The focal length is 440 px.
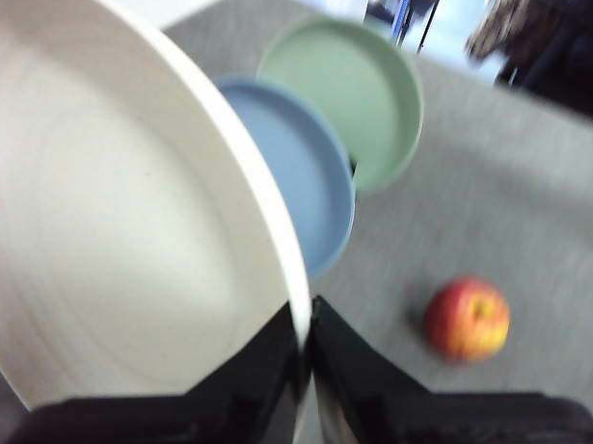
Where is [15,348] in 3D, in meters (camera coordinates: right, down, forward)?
(-0.122, 0.055, 0.194)

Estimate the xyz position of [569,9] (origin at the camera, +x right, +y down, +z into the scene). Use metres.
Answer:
(0.726, -0.568, 1.151)

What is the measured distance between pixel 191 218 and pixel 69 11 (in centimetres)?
7.1

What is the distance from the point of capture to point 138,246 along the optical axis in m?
0.164

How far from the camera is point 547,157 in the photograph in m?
0.633

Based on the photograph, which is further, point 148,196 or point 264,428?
point 148,196

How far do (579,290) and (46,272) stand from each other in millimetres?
532

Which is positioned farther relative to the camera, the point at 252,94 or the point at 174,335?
the point at 252,94

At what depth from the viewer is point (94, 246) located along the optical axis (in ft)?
0.569

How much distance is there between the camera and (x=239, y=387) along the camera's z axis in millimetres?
81

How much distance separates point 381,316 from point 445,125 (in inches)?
13.54

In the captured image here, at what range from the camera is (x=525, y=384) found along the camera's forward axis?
1.387 ft

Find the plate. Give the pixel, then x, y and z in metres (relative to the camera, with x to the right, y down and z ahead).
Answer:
(115,231), at (-0.068, 0.004, 0.167)

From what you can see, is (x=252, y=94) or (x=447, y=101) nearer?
(x=252, y=94)

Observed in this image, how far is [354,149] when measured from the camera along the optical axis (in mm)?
500

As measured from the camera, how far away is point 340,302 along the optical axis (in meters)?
0.455

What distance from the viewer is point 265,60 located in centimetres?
49.8

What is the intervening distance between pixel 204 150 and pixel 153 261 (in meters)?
0.052
